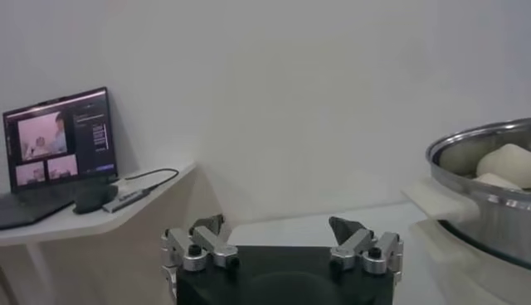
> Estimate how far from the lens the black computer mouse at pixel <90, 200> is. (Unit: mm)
514
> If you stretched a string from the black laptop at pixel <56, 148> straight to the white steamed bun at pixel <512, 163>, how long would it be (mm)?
1041
